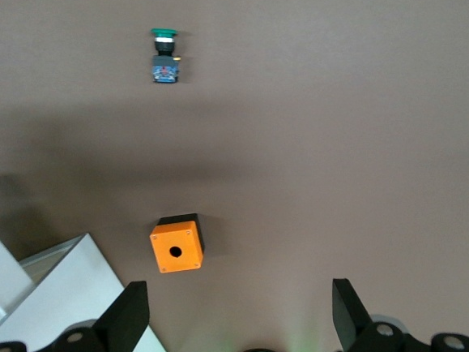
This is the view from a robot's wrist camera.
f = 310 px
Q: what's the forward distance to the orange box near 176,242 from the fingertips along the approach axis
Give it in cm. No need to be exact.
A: 36 centimetres.
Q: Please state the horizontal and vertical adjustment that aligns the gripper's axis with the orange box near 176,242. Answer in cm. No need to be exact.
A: 13 centimetres left / 10 centimetres down.
